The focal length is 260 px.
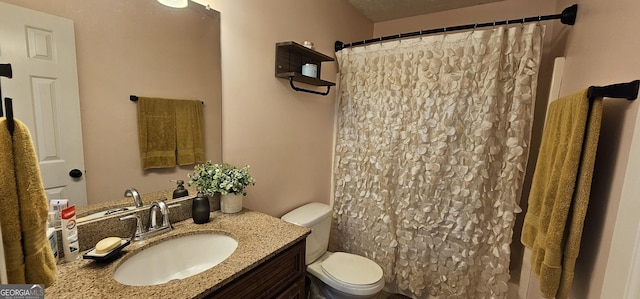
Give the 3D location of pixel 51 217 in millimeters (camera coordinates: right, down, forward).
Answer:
(-941, 238, 927)

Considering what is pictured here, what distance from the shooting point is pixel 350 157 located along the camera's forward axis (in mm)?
2182

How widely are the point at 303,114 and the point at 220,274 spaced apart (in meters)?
1.28

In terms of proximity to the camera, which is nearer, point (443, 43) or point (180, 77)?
point (180, 77)

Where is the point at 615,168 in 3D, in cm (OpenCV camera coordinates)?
(95, 6, 85)

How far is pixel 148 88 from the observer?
1.17 meters

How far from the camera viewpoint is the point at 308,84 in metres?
1.94

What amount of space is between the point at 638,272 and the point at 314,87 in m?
1.79

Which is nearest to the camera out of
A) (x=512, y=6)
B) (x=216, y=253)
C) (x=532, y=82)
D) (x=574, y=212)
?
(x=574, y=212)

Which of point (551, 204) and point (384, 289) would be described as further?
point (384, 289)

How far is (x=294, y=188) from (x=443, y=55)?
4.49 ft

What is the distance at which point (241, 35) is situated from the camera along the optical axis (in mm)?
1478

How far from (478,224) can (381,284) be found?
756 millimetres

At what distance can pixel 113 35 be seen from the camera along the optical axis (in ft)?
3.44

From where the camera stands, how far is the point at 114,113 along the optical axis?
107cm

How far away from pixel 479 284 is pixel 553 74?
4.69ft

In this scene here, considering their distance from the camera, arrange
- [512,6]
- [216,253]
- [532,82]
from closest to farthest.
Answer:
[216,253] → [532,82] → [512,6]

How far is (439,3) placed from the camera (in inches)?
82.9

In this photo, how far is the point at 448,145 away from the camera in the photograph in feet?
5.81

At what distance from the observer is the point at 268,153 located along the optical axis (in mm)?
1714

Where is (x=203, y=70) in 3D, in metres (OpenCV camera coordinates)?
(-0.60, -0.41, 1.36)

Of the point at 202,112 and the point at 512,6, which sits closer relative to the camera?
the point at 202,112

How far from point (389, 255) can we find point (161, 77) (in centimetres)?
191
